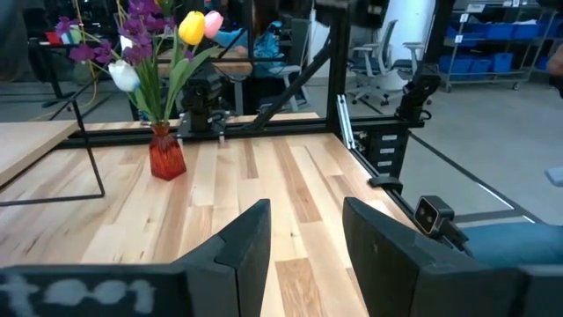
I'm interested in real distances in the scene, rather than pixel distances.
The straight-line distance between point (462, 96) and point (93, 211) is 203 inches.
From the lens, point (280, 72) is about 79 inches away.
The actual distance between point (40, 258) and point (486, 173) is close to 110 inches.
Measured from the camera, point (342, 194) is 21 inches away.
